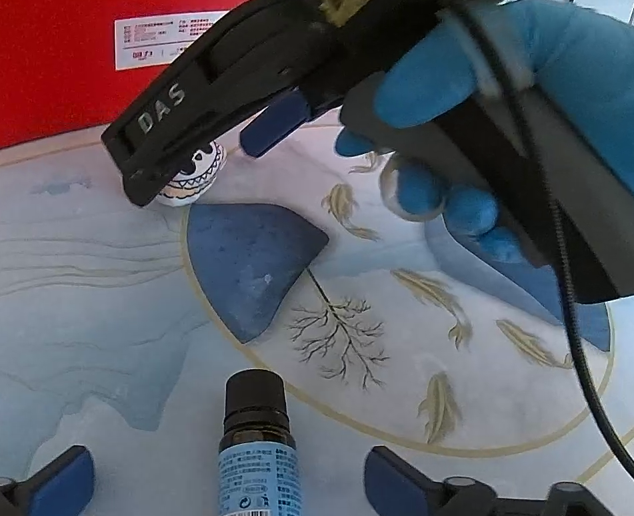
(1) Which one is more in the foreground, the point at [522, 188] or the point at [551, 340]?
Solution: the point at [522, 188]
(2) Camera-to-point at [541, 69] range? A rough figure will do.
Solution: approximately 129 millimetres
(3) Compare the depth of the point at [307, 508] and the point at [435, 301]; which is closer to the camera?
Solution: the point at [307, 508]
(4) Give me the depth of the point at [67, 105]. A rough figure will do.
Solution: approximately 275 millimetres
